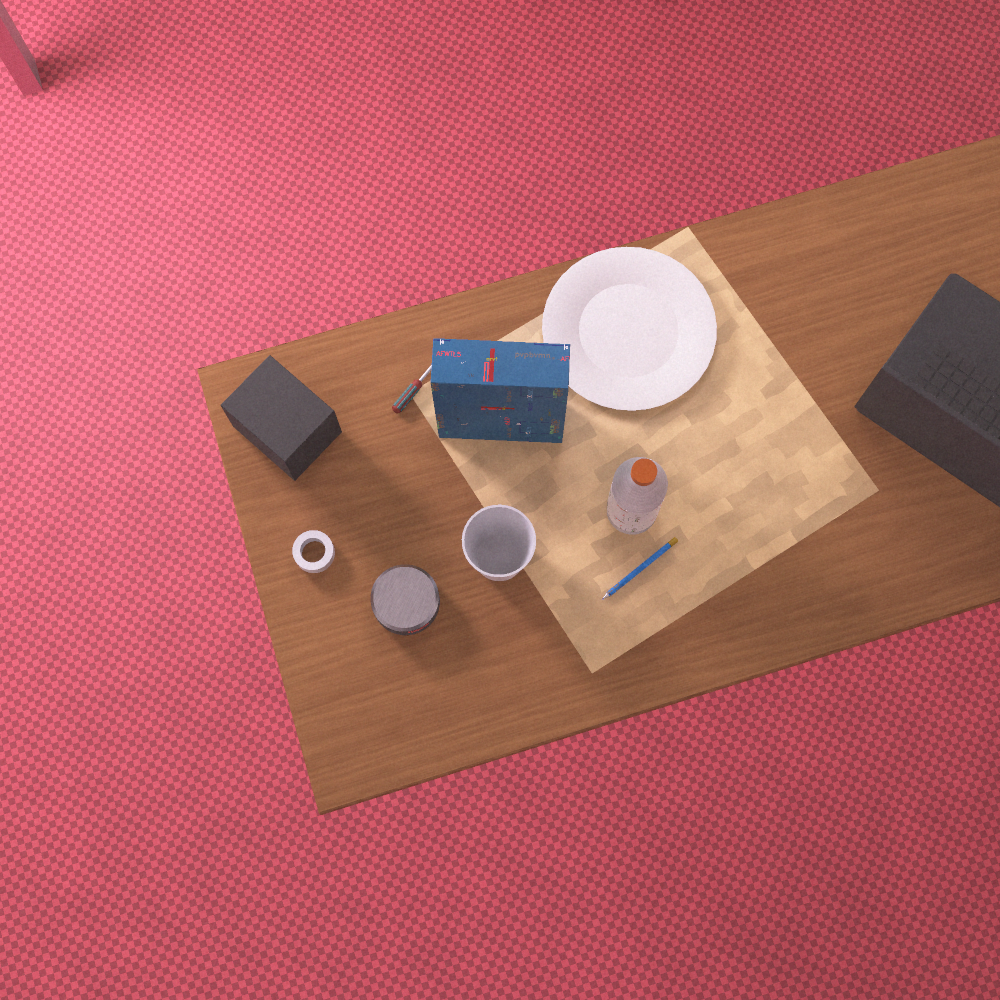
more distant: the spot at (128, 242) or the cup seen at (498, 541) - The spot at (128, 242)
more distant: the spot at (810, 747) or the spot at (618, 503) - The spot at (810, 747)
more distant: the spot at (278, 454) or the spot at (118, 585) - The spot at (118, 585)
